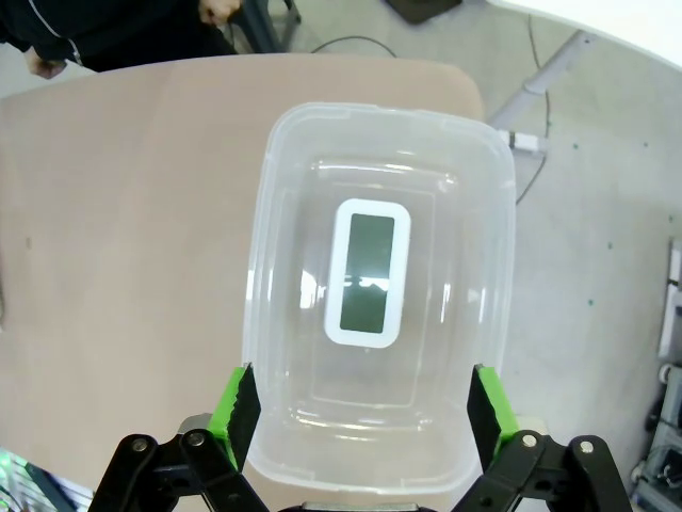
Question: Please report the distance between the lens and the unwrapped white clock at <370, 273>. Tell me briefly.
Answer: Roughly 35.0 cm from the viewpoint.

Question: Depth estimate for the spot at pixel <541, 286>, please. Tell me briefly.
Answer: 123.3 cm or so.

